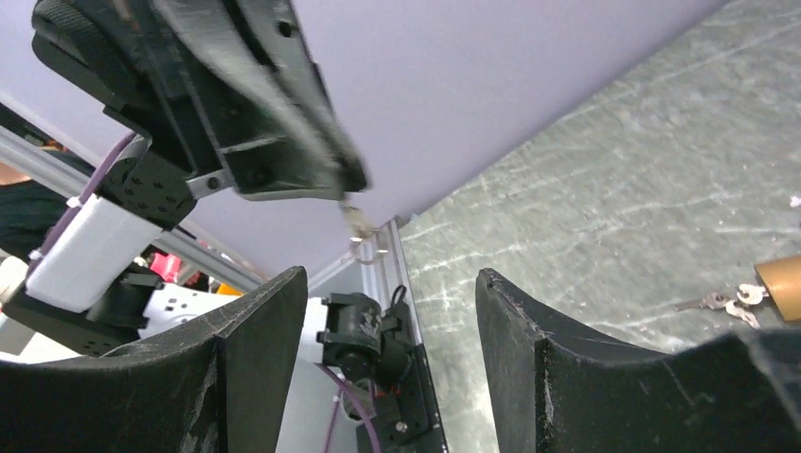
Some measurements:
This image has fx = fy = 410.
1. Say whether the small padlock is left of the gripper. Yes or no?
no
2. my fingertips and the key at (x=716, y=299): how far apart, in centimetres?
38.5 centimetres
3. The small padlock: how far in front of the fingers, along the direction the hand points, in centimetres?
11.8 centimetres
